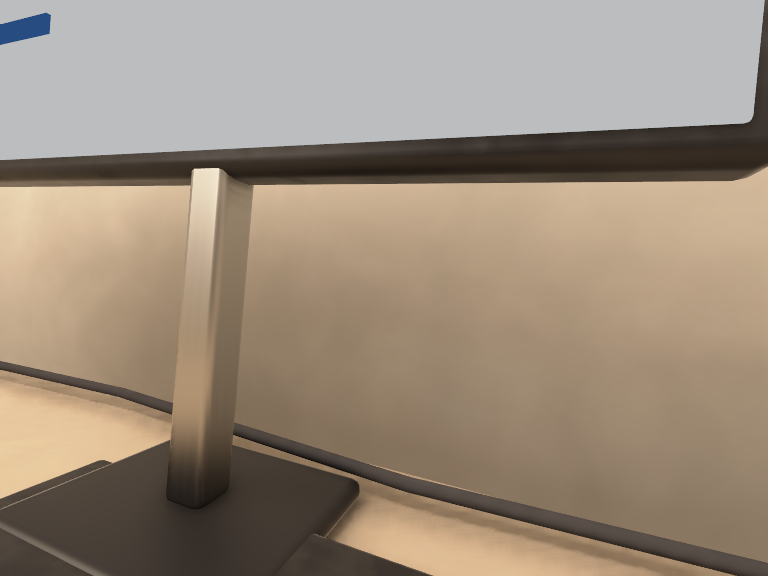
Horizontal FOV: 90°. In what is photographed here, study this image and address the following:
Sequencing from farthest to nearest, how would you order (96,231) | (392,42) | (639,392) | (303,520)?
1. (96,231)
2. (639,392)
3. (303,520)
4. (392,42)

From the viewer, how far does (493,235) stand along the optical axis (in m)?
0.813

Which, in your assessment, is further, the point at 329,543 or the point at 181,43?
the point at 181,43

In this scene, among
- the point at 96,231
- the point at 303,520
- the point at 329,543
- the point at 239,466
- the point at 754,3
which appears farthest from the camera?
the point at 96,231

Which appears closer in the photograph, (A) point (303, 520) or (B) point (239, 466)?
(A) point (303, 520)

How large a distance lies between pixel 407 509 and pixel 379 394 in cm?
47.8

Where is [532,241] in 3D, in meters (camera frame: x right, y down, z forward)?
(0.305, -0.096, 0.786)

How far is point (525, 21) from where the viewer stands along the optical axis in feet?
0.819

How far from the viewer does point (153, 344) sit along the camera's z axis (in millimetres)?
1145

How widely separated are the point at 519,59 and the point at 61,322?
1.596 metres

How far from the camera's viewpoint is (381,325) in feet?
2.940

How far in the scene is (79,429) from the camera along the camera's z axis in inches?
21.38

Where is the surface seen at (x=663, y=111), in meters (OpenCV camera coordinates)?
(0.163, -0.103, 0.222)

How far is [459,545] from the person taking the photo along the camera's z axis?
0.367m

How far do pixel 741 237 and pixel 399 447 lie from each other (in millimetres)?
772

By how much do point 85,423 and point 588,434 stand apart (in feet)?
2.829

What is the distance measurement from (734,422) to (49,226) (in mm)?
1940

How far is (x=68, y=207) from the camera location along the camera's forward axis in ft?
4.234

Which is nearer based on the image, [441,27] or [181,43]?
[441,27]

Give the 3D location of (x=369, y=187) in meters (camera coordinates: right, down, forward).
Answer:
(-0.035, -0.240, 0.913)

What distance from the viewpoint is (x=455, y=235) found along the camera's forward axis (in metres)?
0.840

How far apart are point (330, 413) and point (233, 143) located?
0.746 metres

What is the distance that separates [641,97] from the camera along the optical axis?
22.6 cm
